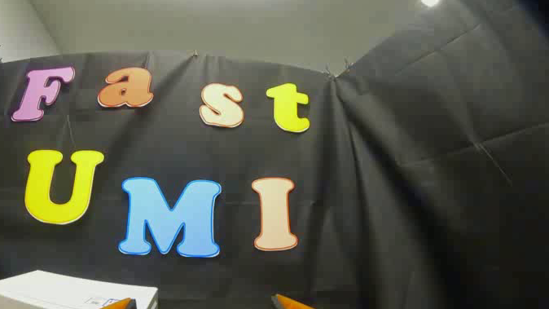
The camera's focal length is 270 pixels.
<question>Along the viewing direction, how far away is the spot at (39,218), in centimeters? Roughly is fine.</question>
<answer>It's 60 cm away.</answer>
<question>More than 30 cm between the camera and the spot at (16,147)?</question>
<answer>yes</answer>
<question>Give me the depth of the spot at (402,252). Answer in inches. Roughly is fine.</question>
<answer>Its depth is about 30 in.</answer>
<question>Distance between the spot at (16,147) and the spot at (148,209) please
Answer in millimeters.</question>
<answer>It's about 635 mm.</answer>
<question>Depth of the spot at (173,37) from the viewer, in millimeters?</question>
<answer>Its depth is about 2315 mm.</answer>
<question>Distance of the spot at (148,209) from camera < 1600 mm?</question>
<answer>yes</answer>
